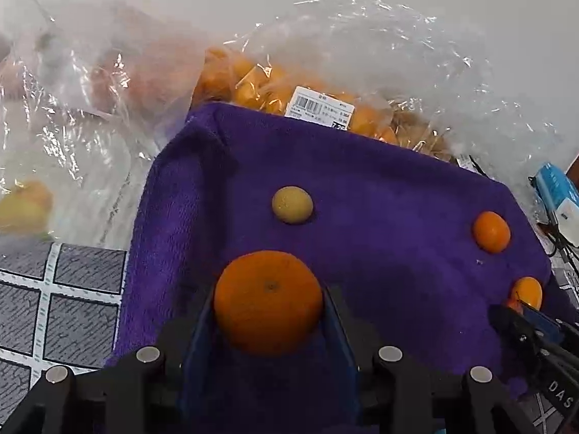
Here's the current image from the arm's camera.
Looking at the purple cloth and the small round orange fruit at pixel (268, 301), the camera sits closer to the small round orange fruit.
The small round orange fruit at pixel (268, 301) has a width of 4 cm.
